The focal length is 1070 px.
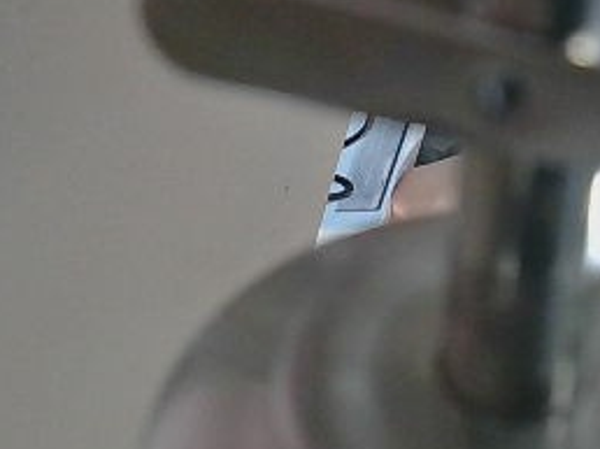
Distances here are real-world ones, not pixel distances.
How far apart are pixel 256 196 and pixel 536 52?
0.42 meters

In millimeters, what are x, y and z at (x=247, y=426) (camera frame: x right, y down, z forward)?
(-6, 25, 134)

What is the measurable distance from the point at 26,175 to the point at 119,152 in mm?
55

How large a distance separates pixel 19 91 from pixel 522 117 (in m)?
0.23

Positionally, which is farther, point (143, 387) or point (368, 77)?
point (143, 387)

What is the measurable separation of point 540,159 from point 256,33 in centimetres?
3.3

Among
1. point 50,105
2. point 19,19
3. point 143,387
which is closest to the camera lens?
point 19,19

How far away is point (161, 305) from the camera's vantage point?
1.526 feet

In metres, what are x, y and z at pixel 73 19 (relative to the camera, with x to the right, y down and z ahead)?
(-0.067, -0.060, 0.319)

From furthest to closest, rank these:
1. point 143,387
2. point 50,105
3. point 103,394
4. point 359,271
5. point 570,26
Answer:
point 143,387, point 103,394, point 50,105, point 359,271, point 570,26

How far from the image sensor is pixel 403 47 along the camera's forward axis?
11.0 cm

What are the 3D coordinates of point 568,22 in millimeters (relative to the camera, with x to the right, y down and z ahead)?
(26, -20, 102)

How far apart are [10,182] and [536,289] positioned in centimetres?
23.2

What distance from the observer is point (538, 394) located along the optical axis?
126 millimetres

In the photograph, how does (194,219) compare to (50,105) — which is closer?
(50,105)

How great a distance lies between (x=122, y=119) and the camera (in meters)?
0.37

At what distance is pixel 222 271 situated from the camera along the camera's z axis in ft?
1.71

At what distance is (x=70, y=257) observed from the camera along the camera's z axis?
1.222 ft

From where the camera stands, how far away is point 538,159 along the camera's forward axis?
111 mm

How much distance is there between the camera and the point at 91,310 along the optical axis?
403mm

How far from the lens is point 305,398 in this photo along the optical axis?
0.13m

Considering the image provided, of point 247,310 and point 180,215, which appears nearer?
point 247,310
